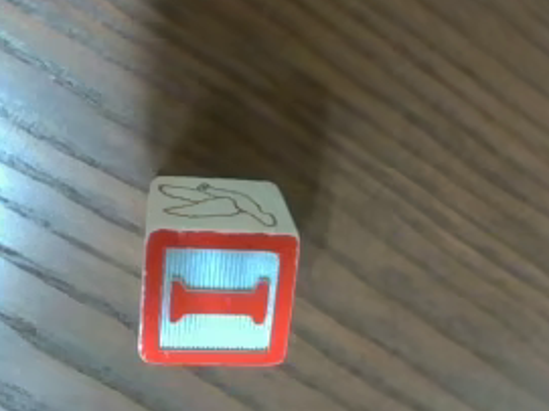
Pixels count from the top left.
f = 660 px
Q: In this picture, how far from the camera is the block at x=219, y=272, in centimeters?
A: 12.8
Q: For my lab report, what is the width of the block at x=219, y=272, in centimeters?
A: 2.9
